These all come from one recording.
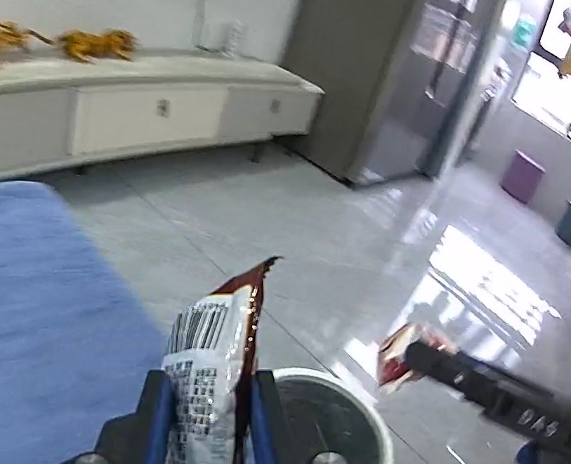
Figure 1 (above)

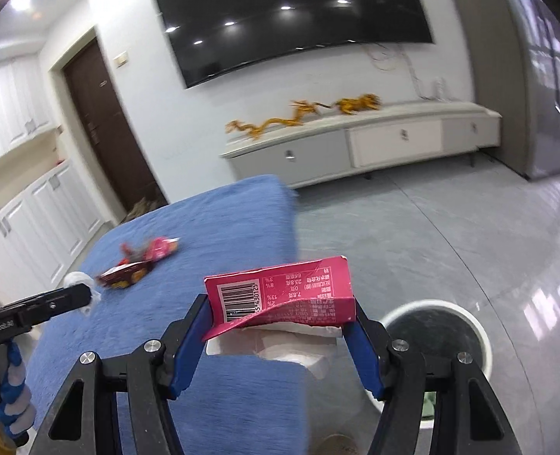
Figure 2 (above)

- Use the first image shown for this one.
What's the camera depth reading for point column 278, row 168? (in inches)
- Depth: 77.1 inches.
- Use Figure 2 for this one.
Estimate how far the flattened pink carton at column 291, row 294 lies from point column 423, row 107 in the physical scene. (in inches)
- Around 59.0 inches, point to point.
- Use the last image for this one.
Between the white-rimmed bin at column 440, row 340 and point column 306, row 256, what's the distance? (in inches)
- ~26.2 inches
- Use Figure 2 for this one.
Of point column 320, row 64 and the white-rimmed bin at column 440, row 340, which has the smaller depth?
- Pretty sure it's the white-rimmed bin at column 440, row 340.
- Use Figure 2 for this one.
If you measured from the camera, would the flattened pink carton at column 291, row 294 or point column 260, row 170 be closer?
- The flattened pink carton at column 291, row 294 is in front.
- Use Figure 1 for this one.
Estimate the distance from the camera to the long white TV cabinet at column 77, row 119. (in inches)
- That's 44.4 inches.
